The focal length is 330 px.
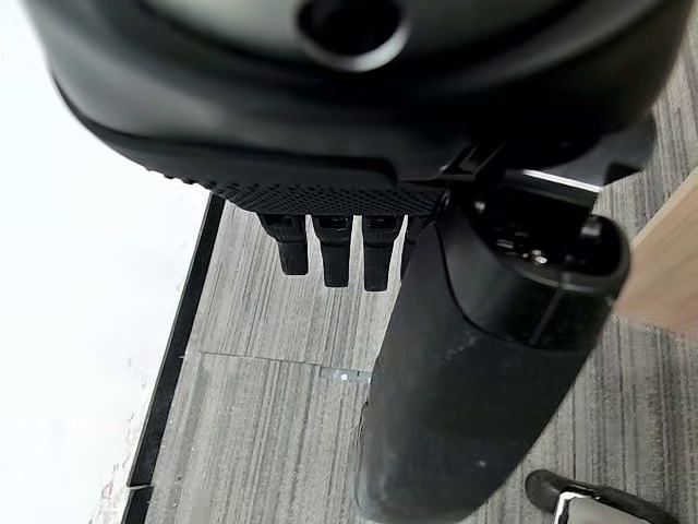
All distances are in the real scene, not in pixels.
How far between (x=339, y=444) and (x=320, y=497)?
87 mm

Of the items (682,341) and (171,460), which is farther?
(171,460)

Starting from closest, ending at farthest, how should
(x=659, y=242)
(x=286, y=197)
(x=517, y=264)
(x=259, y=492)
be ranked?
(x=517, y=264) → (x=286, y=197) → (x=659, y=242) → (x=259, y=492)

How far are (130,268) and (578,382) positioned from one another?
2.687 ft

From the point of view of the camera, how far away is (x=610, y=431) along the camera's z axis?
47.7 cm

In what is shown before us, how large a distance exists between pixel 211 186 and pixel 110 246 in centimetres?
70.3

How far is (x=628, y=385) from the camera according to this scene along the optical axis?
485mm

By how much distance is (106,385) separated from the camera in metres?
0.62

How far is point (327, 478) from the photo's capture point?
1.849 ft

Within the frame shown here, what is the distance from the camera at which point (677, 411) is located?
0.46 meters

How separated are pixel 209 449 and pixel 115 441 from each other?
182mm

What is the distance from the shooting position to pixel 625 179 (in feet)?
1.88

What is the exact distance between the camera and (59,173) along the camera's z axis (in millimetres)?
539

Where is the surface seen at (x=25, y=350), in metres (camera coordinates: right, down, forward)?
(-0.517, 0.116, 0.503)

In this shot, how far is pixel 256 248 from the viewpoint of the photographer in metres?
0.75

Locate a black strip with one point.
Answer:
(176, 340)

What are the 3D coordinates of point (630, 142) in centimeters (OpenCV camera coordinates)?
(4.4, -2.2, 5.5)

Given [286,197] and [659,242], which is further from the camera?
[659,242]
